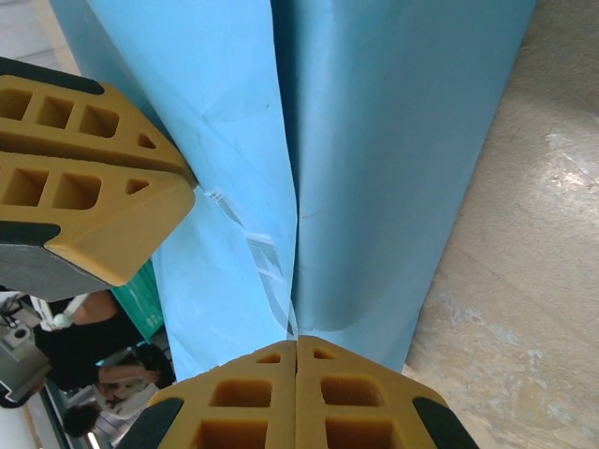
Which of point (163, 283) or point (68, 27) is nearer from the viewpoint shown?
point (68, 27)

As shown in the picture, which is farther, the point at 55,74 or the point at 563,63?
the point at 55,74

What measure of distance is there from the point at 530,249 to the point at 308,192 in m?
0.090

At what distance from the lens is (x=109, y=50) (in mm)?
116

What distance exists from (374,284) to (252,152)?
5.5 cm

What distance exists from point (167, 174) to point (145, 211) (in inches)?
0.50

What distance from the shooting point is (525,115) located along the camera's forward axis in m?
0.099

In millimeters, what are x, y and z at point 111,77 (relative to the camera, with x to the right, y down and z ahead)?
(-63, -49, 124)

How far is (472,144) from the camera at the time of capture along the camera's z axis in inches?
4.10

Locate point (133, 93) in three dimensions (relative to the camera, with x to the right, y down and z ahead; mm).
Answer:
(-52, -41, 117)

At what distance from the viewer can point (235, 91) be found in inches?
2.43

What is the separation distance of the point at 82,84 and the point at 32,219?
4.7cm

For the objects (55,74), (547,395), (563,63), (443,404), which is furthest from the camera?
(547,395)

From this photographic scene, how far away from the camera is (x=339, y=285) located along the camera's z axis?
90mm

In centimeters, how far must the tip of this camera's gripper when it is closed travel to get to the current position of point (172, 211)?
5.7

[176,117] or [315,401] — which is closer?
[315,401]

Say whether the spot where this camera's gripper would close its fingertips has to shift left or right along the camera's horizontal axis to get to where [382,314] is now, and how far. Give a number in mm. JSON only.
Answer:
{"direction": "right", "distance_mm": 27}

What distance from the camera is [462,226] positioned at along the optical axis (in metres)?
0.134

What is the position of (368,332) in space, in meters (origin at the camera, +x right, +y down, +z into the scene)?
(0.023, 0.036, 0.120)

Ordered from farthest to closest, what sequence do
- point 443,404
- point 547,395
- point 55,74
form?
point 547,395 → point 55,74 → point 443,404

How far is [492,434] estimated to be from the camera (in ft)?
0.606

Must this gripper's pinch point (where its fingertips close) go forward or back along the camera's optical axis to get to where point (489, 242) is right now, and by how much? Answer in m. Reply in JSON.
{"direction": "forward", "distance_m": 0.035}

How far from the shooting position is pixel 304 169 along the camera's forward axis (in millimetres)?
65

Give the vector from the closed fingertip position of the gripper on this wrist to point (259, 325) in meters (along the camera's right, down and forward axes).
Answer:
(-0.013, -0.001, 0.025)

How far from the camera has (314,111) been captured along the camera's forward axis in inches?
2.23

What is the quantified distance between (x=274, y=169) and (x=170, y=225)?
62 millimetres
